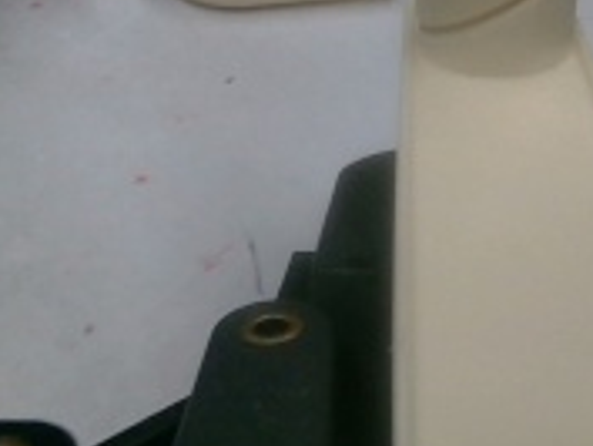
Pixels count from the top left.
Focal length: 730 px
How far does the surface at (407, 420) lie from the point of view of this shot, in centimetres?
Roughly 6.8 cm
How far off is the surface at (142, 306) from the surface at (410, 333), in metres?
Roughly 0.143 m
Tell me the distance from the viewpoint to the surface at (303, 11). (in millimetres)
Roughly 328 mm
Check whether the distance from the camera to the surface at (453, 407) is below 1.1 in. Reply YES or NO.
NO
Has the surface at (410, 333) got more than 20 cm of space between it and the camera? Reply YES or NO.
NO
